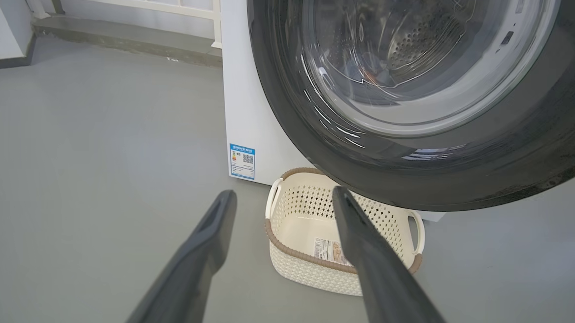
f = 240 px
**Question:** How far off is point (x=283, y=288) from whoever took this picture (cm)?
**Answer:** Its depth is about 48 cm.

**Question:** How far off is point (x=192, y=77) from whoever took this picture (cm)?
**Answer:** Its depth is about 112 cm.

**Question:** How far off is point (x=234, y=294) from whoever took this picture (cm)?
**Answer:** Its depth is about 46 cm.

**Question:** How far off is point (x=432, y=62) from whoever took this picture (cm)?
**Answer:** Its depth is about 41 cm.

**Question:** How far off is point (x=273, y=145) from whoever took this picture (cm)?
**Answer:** Its depth is about 56 cm.

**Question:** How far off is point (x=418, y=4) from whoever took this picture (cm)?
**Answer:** Its depth is about 37 cm.

